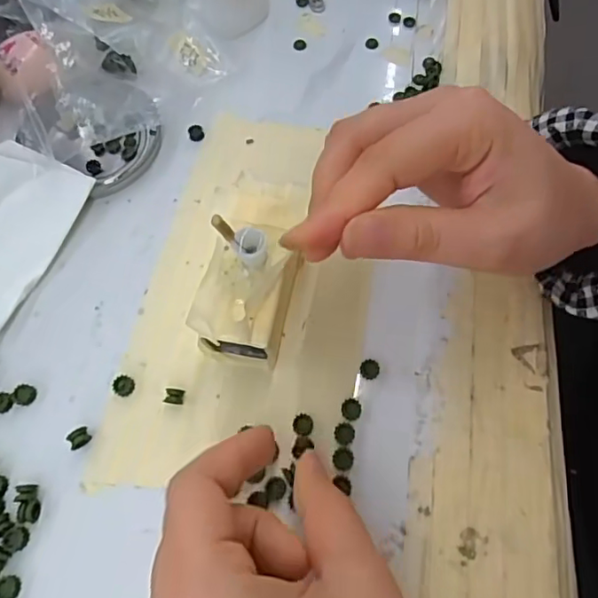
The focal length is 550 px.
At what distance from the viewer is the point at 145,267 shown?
0.949ft

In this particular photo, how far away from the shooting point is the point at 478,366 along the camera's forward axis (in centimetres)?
26.0

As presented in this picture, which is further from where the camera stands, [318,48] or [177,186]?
[318,48]

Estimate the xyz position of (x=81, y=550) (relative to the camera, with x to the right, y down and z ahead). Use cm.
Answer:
(-8.6, 9.7, 24.9)

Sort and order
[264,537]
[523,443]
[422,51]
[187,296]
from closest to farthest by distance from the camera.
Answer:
[264,537]
[523,443]
[187,296]
[422,51]

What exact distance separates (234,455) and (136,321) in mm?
98

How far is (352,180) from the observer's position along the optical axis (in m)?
0.18

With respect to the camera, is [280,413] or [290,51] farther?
[290,51]

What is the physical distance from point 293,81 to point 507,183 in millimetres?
185

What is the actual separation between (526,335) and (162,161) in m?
0.21

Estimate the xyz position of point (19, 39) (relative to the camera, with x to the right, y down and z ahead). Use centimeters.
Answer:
(-16.7, -15.6, 31.8)

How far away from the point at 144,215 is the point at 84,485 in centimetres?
13.0

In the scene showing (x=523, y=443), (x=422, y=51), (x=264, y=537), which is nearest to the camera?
(x=264, y=537)

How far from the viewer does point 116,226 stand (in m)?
0.30

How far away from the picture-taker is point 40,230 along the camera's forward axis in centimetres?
29.3

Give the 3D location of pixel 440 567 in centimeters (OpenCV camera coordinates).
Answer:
(5.6, 10.2, 23.6)

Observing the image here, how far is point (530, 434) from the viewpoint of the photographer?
0.25 metres

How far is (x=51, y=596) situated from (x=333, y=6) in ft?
1.14

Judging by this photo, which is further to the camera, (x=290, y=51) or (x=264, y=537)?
(x=290, y=51)

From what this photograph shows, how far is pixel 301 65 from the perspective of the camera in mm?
335

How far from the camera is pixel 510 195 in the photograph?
19.3cm

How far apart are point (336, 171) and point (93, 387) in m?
0.15

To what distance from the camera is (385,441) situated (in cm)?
25.3
